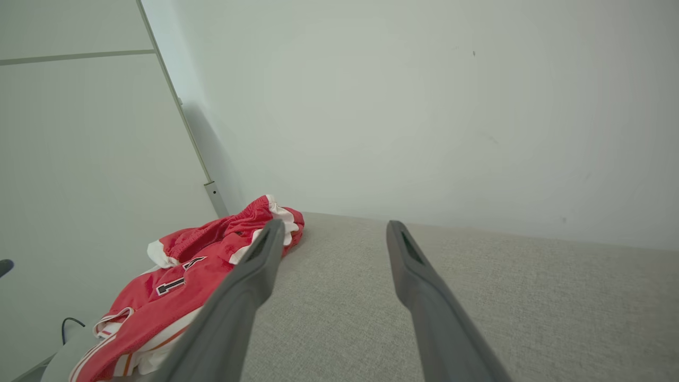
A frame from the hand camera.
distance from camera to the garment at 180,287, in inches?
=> 11.0
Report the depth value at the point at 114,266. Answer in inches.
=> 26.3
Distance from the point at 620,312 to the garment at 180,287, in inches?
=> 15.8
